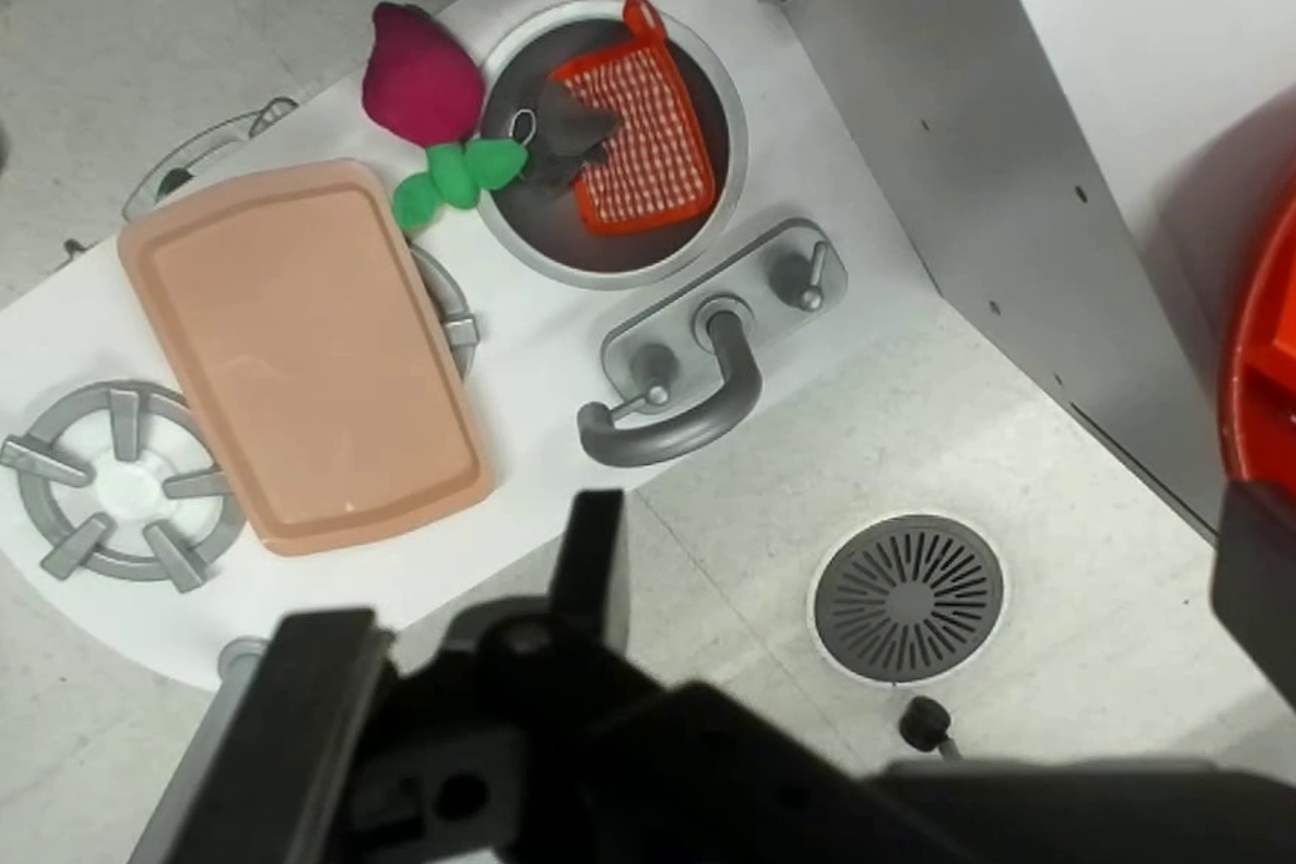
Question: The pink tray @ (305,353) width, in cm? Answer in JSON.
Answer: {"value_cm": 14.9}

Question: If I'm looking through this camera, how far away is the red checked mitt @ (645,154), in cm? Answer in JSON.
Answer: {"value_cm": 64.2}

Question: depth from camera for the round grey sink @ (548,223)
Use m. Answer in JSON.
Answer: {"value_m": 0.653}

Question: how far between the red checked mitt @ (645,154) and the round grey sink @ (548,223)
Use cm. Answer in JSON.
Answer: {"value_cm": 7.1}

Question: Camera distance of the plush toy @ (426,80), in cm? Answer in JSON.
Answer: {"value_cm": 57.4}

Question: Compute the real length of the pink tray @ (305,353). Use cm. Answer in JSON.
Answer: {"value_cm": 22.5}

